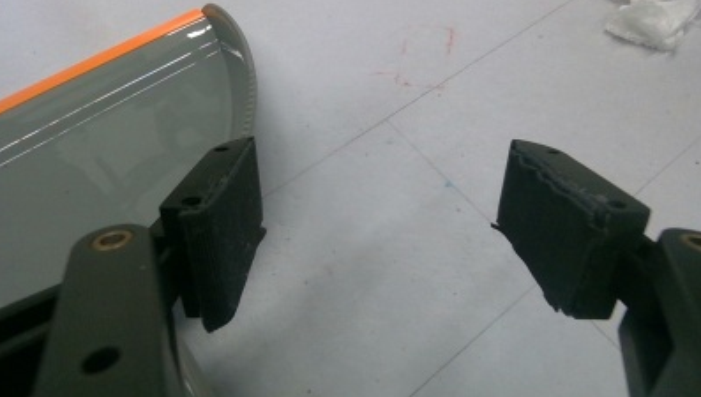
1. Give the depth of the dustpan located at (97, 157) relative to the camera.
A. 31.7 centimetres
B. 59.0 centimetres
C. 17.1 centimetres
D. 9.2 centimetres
C
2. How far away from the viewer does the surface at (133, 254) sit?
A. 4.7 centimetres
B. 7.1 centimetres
B
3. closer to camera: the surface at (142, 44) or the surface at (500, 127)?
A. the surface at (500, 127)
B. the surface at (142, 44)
A
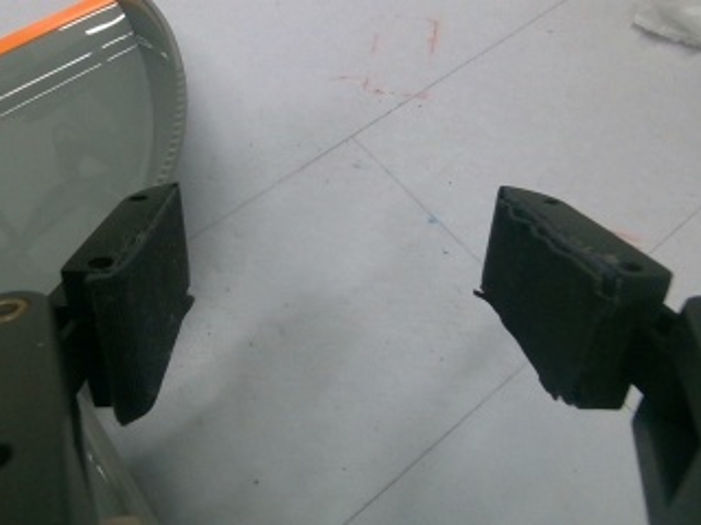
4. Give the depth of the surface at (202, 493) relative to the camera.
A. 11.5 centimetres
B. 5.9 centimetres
A
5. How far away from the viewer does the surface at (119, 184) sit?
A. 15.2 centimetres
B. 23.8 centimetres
A
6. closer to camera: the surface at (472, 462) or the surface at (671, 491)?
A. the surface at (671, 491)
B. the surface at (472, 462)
A
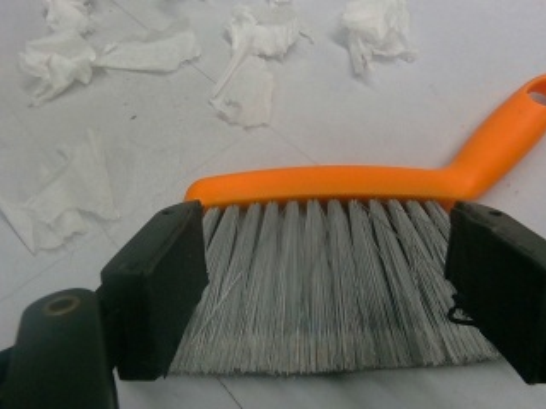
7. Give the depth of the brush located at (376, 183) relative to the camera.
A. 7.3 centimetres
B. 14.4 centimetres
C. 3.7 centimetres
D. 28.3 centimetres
B
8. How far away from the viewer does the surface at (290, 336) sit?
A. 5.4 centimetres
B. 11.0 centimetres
B
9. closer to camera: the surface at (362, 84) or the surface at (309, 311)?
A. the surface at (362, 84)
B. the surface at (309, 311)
B
